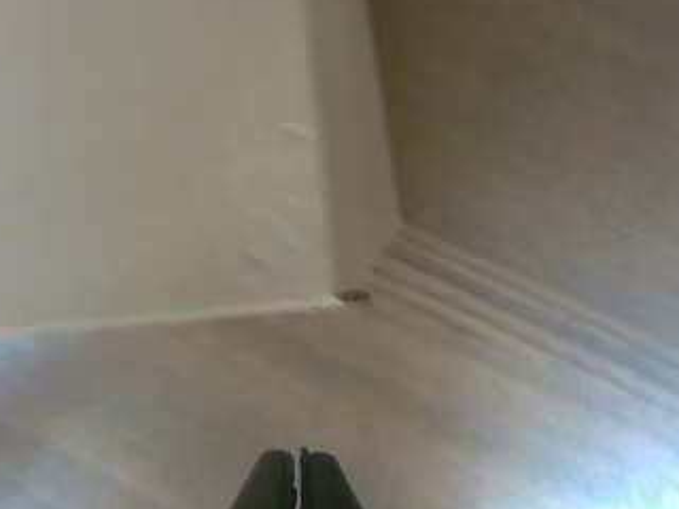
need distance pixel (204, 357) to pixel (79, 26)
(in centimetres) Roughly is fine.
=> 19 cm
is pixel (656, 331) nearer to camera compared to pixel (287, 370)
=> yes
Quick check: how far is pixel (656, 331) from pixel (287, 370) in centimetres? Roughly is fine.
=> 17 cm
